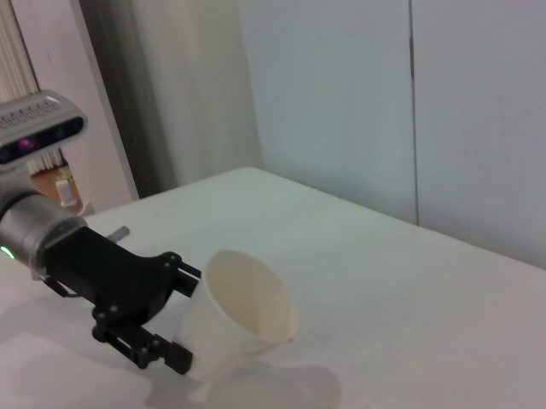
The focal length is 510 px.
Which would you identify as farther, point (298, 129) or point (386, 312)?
point (298, 129)

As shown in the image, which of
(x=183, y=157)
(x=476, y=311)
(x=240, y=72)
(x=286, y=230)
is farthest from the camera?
(x=183, y=157)

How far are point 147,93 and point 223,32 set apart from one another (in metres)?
0.653

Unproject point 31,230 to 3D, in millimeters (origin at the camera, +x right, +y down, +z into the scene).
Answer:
(-189, 19, 399)

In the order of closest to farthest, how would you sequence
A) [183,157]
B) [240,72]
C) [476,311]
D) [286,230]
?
[476,311] → [286,230] → [240,72] → [183,157]

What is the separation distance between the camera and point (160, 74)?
160.9cm

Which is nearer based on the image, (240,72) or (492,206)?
(492,206)

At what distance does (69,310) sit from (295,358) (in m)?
0.279

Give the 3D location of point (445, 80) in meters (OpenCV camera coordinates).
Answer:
(0.181, -0.136, 0.564)

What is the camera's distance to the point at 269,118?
89.7cm

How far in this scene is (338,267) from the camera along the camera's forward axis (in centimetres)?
59.7

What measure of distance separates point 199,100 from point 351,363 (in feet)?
3.640

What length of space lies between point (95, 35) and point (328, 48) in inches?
63.64

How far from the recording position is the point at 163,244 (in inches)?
28.22

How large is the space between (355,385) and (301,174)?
1.608ft

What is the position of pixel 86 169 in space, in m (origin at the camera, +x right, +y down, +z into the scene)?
(-0.835, -0.160, 2.259)

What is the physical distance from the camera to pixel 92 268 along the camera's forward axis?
0.389 m

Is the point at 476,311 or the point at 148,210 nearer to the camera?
the point at 476,311

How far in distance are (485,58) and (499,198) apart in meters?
0.147

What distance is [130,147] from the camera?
2.145 metres

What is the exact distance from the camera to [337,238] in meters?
0.669

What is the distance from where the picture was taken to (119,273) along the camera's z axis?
389 millimetres

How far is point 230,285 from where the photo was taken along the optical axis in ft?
1.320
